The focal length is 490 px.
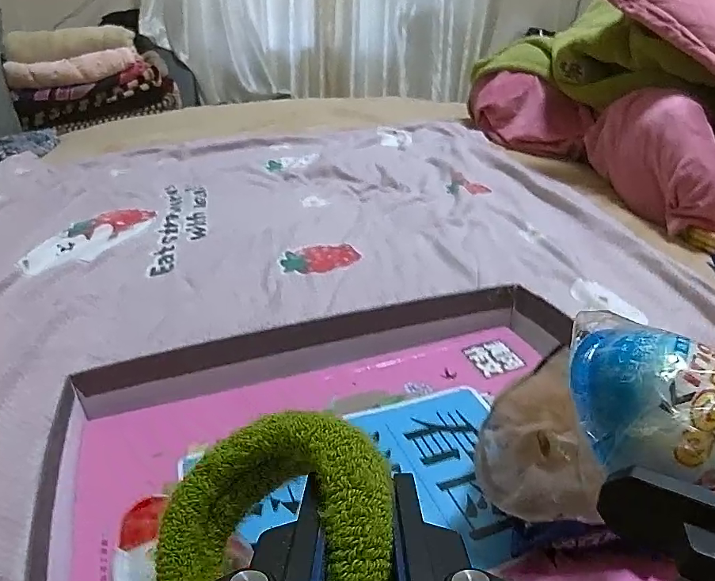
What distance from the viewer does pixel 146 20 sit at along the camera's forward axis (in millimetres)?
2112

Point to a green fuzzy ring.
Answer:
(356,537)

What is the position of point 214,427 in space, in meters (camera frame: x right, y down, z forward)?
(-0.078, 0.073, 0.251)

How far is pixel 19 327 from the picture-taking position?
328 millimetres

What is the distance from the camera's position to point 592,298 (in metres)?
0.37

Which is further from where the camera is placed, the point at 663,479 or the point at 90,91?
the point at 90,91

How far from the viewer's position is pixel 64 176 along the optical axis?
0.73m

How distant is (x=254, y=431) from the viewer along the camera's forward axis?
11.7cm

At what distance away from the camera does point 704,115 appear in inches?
20.85

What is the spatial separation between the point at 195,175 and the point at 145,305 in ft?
1.19

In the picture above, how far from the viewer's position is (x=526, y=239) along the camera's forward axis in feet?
1.61

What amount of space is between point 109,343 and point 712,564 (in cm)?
35.9

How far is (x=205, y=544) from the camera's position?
0.10m

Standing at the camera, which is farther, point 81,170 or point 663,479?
point 81,170

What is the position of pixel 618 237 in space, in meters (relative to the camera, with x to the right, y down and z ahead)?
(0.282, -0.065, 0.477)

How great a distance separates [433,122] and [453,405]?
0.83 metres

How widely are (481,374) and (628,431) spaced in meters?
0.19

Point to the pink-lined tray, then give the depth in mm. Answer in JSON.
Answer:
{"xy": [294, 345], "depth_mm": 295}

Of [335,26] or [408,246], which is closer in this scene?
[408,246]
